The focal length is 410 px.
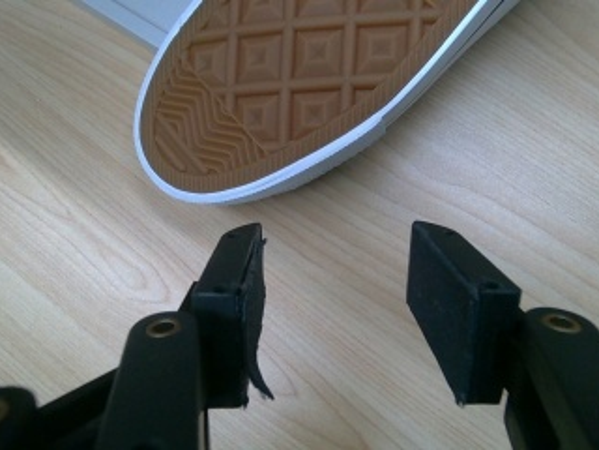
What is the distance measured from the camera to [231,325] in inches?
2.94

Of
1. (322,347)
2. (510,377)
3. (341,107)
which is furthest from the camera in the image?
(322,347)

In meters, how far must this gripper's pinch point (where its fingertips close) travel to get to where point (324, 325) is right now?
0.09

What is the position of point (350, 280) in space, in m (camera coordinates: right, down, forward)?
(0.025, 0.026, 0.194)

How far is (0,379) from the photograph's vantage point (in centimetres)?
19.7

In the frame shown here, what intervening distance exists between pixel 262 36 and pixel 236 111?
0.103ft

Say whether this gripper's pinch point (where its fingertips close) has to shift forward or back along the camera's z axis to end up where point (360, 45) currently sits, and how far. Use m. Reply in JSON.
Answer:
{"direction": "forward", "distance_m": 0.041}

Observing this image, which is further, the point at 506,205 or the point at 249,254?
the point at 506,205

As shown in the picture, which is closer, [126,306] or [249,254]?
[249,254]

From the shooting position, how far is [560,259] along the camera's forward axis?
0.19 meters

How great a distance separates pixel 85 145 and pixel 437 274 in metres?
0.20

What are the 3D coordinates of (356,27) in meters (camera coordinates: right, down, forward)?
(0.022, -0.075, 0.154)

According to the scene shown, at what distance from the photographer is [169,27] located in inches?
8.28

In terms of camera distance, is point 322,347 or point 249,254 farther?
point 322,347

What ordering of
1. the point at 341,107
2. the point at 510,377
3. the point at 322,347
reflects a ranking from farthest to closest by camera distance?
the point at 322,347 > the point at 341,107 > the point at 510,377

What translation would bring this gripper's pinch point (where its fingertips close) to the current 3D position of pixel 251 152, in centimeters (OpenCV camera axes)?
(-2.9, -3.7, 5.0)

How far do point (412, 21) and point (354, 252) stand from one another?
101mm

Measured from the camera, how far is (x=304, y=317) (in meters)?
0.19

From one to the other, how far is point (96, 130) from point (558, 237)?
0.24 meters

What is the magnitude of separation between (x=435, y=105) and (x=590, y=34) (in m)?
0.09

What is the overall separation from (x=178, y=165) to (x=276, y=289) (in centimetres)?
7.2

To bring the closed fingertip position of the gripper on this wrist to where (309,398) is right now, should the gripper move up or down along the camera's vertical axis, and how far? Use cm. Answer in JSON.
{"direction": "down", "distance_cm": 7.1}

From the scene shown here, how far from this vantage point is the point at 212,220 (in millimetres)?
203

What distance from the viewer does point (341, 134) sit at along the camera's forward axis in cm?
15.2

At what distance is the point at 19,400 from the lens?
2.24 inches

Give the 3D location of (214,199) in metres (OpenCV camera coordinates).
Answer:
(-0.035, -0.011, 0.169)

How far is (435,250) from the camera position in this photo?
88 mm
